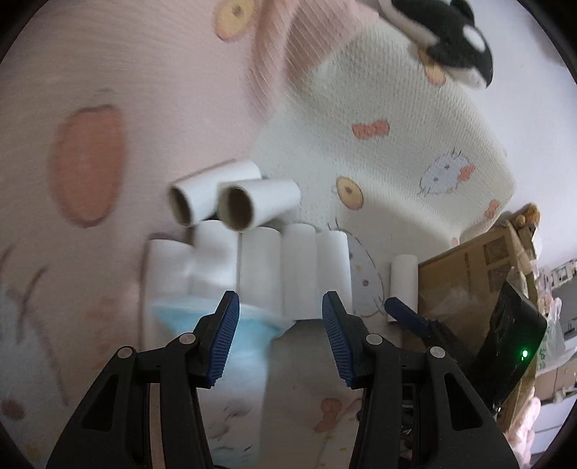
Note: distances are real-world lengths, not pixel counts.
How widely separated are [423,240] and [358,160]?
21.2 centimetres

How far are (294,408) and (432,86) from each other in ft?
1.508

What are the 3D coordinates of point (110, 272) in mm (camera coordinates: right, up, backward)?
(-130, -24, -129)

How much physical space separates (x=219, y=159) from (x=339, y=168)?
0.207m

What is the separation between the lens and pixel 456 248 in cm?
24.0

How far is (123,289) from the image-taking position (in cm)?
14.5

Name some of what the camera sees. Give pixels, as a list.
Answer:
- pale blue tissue pack (249, 346)

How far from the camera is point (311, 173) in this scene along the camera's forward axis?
1.112ft

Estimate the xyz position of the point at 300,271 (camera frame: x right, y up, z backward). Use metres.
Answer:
(0.018, -0.034, -0.243)

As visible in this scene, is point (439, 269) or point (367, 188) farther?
point (367, 188)

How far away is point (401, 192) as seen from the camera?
1.336 ft

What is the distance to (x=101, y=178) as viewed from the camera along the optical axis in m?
0.102

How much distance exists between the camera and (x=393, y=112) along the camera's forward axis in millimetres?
260

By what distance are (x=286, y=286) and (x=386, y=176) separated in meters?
0.294

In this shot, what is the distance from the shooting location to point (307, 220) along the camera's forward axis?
30.6 cm

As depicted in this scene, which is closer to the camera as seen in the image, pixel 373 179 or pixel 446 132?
pixel 446 132

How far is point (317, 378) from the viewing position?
23.4 cm

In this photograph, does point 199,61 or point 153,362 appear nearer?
point 153,362
